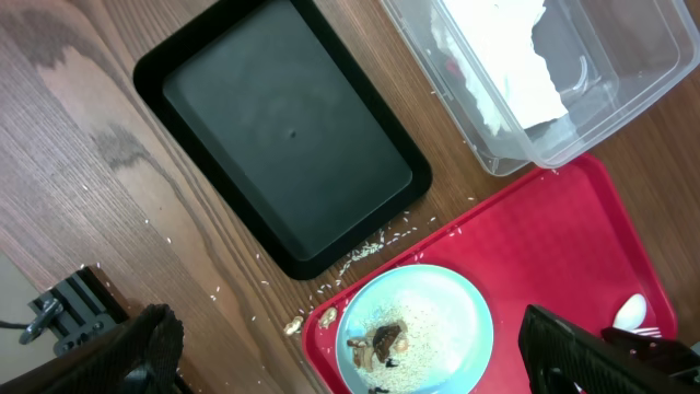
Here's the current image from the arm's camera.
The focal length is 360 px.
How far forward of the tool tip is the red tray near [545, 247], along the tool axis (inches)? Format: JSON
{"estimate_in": 11.5}

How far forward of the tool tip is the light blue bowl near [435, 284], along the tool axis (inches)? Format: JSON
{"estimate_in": 10.3}

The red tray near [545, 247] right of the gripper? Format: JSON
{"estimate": true}

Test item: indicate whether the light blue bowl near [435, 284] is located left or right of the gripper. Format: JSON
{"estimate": "right"}

